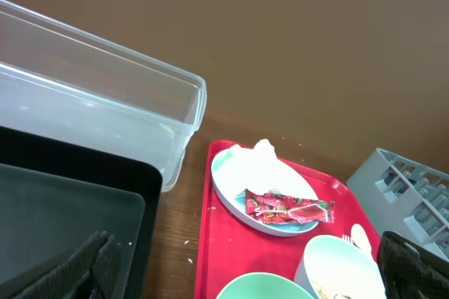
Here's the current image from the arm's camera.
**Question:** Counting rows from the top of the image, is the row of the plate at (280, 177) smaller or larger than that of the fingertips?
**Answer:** smaller

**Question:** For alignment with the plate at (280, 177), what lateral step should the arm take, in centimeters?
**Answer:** 6 centimeters right

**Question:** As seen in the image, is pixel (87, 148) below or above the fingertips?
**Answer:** above

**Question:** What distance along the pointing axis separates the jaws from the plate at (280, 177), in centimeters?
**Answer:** 34 centimeters

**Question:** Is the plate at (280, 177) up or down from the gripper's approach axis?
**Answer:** down

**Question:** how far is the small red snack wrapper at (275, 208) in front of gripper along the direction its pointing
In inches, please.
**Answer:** 9 inches

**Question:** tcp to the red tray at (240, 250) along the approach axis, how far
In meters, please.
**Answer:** 0.16 meters

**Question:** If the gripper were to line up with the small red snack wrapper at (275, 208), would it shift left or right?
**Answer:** right

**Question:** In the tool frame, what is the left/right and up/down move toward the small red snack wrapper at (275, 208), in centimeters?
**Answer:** 4 centimeters right, 17 centimeters down

